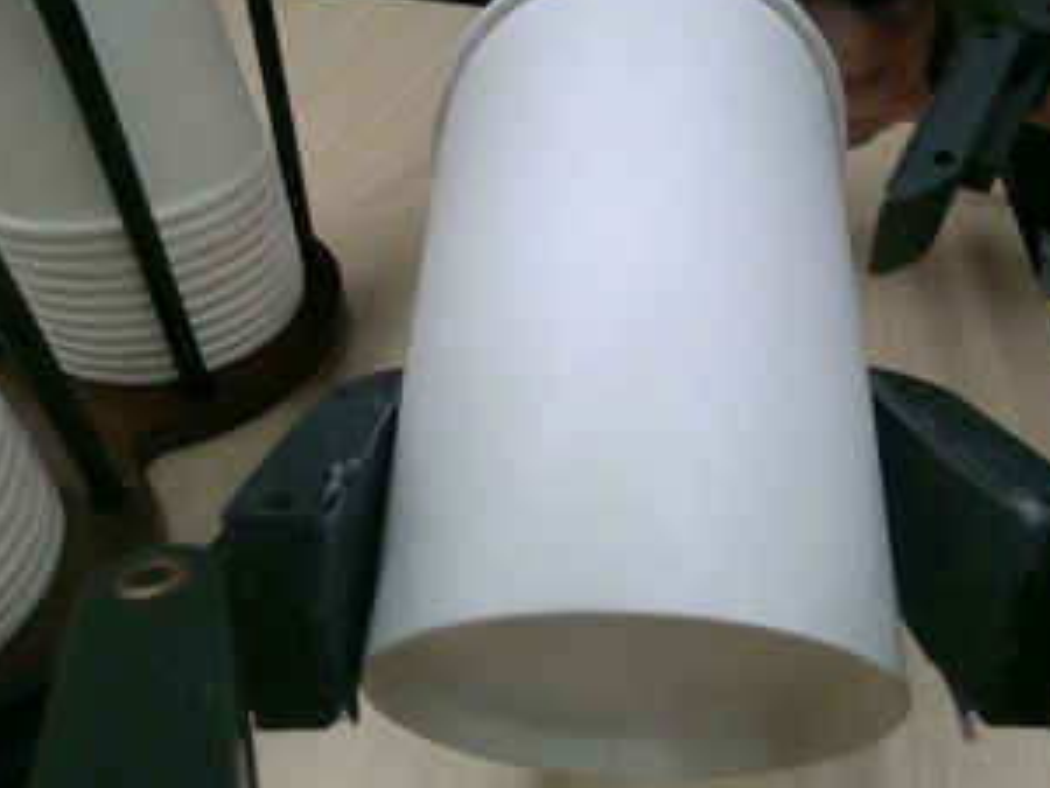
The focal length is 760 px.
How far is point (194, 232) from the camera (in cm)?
18.2
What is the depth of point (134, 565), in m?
0.06
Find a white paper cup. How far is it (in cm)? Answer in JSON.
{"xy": [635, 614], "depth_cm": 5.7}
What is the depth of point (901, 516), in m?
0.08
